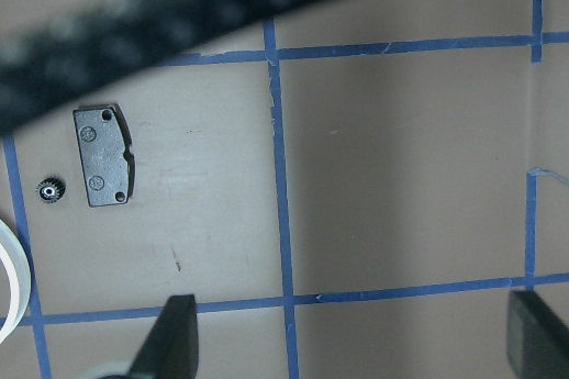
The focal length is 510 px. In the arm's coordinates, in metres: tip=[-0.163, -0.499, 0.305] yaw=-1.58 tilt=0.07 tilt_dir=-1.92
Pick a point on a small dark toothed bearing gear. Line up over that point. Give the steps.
Small dark toothed bearing gear: at (51, 189)
Where the gripper would land: (304, 137)
Gap right in the picture ~ -0.230 m
Gap up in the picture ~ -0.040 m
Picture right, in the arm's axes = (cos(yaw), sin(yaw)) = (cos(-1.58), sin(-1.58)) = (-0.009, -1.000)
Picture up, in the arm's axes = (-sin(yaw), cos(yaw)) = (1.000, -0.009)
Move = gap right * picture right + gap up * picture up = -0.230 * (-0.009, -1.000) + (-0.040) * (1.000, -0.009) = (-0.038, 0.230) m
New position = tip + move = (-0.163, -0.499) + (-0.038, 0.230) = (-0.201, -0.269) m
Distance to move = sqrt((-0.038)**2 + 0.230**2) = 0.233 m
Lined up already (within 0.02 m)? 0.233 >= 0.02, so no
